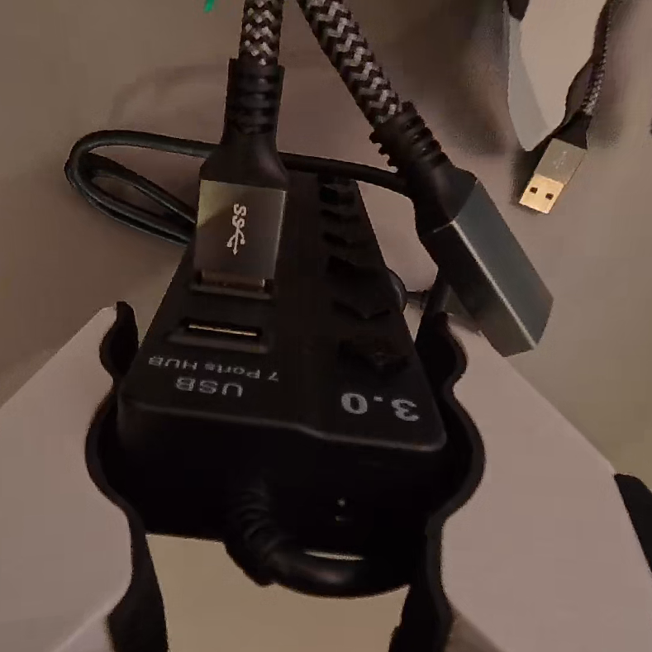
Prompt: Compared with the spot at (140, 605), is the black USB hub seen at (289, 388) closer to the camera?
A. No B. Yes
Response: A

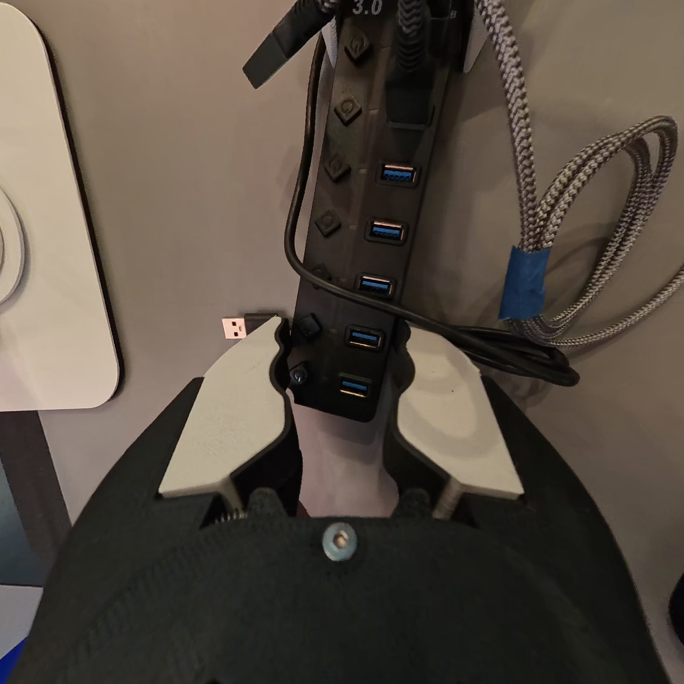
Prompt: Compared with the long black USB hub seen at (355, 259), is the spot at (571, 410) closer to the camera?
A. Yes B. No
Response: B

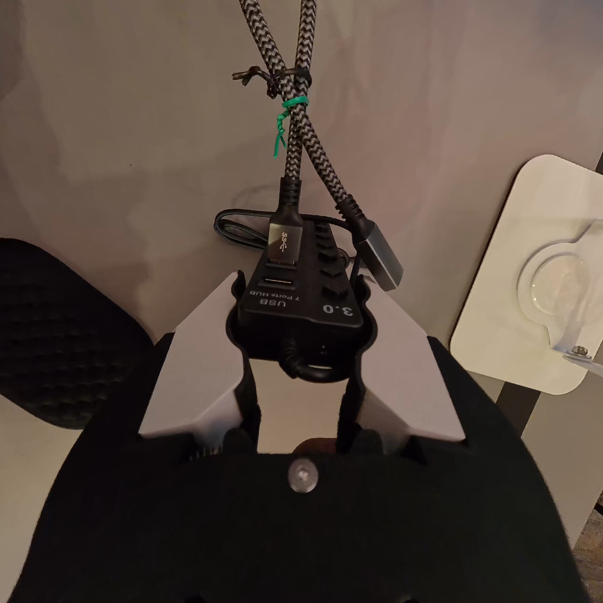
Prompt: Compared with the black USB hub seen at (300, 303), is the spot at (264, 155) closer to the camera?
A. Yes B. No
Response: B

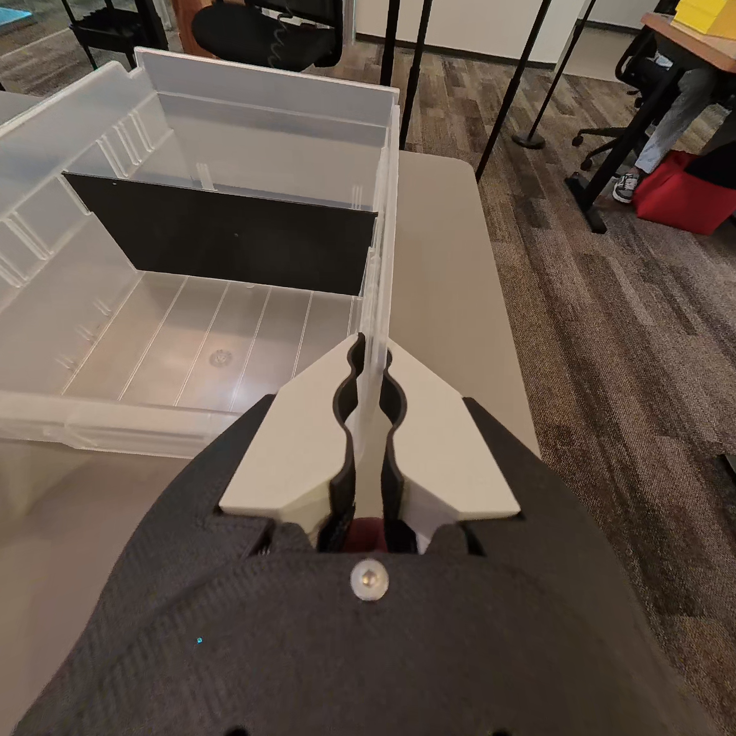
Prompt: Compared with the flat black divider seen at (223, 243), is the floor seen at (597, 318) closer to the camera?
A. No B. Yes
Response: A

